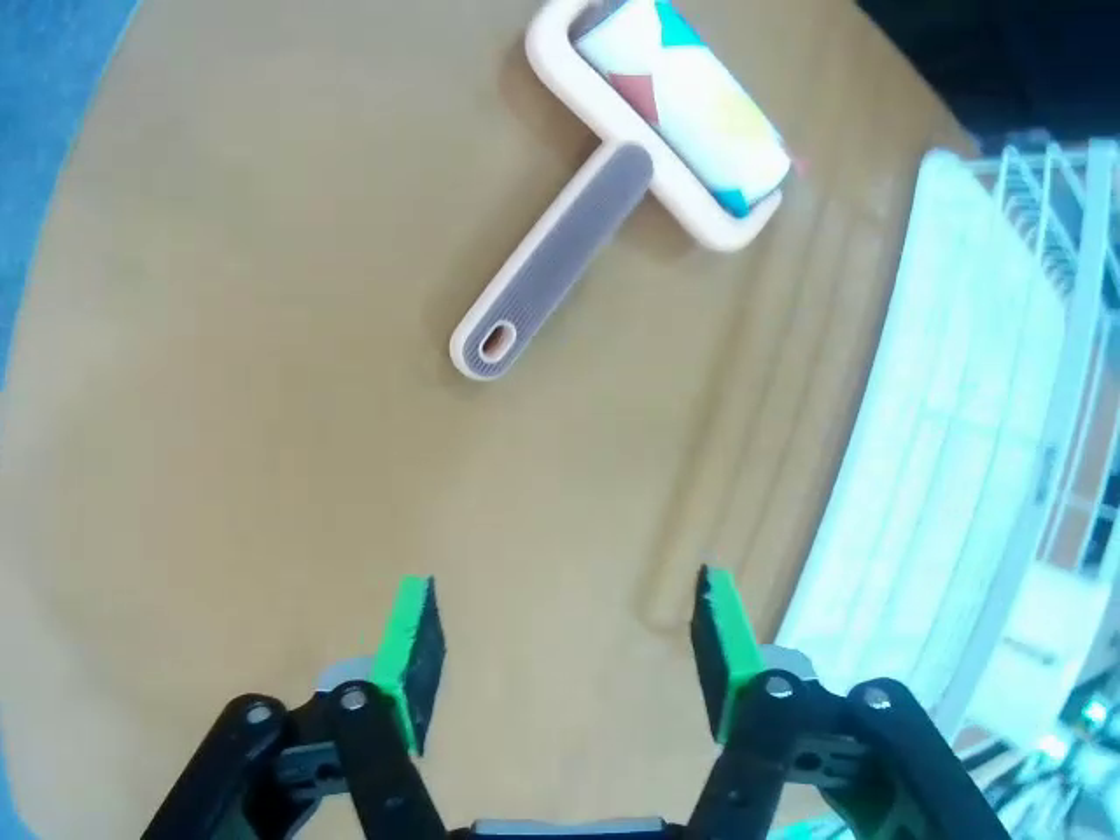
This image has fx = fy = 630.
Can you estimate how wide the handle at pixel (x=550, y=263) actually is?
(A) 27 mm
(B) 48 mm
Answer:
A
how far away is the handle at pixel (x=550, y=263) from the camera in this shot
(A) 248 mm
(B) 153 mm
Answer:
A
